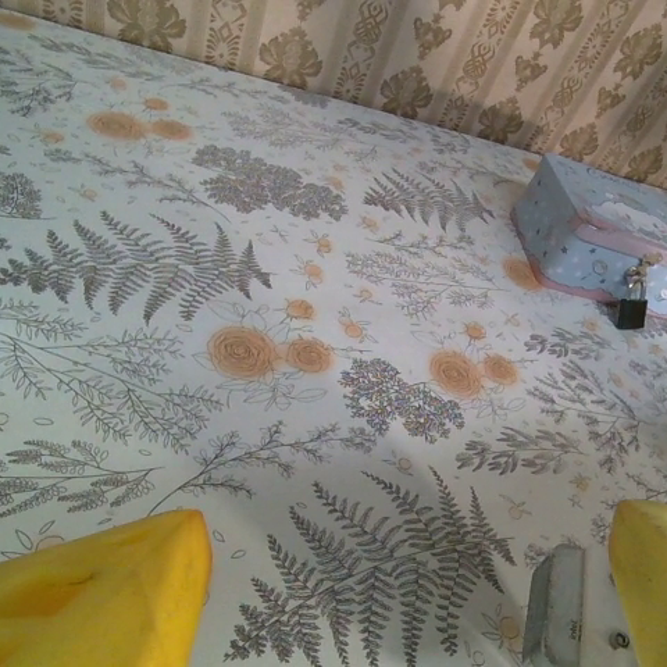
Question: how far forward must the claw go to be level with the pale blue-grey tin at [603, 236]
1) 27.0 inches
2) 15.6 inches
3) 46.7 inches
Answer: 2)

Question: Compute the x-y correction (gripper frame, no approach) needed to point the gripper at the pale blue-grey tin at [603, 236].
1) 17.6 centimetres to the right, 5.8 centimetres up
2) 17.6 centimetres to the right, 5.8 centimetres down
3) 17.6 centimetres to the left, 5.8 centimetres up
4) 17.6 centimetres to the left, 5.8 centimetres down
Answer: 2)

